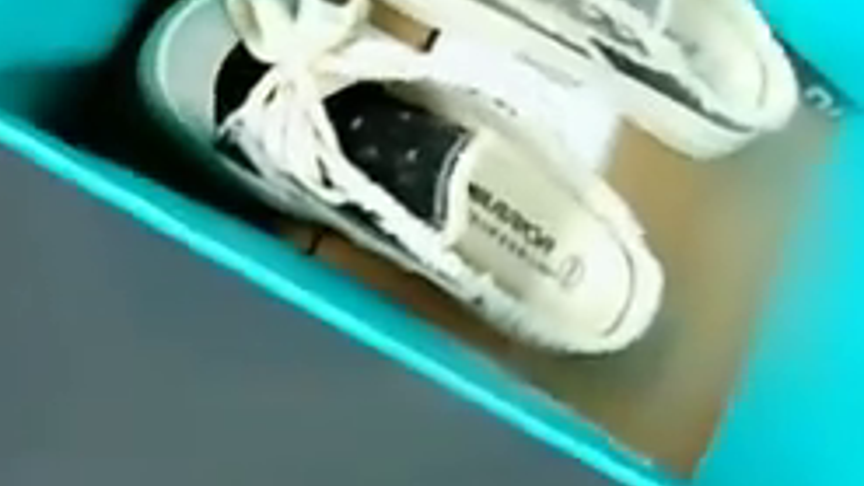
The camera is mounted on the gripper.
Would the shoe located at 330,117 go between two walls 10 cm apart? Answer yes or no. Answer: Yes
